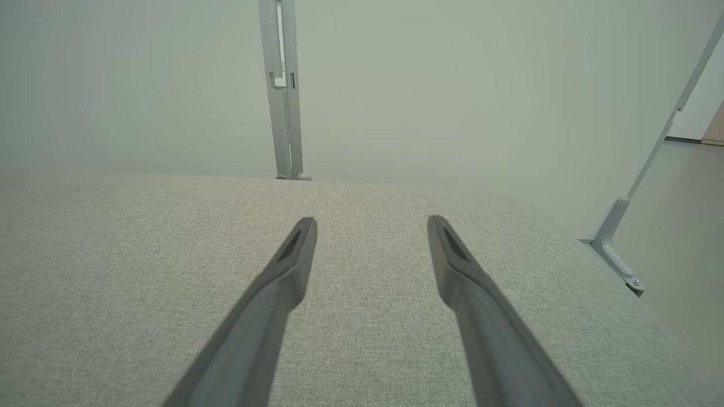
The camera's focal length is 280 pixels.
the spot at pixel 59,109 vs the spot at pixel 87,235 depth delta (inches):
15.8
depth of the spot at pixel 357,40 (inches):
24.9
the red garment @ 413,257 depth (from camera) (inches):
Not in frame
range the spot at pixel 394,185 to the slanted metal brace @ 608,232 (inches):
32.7
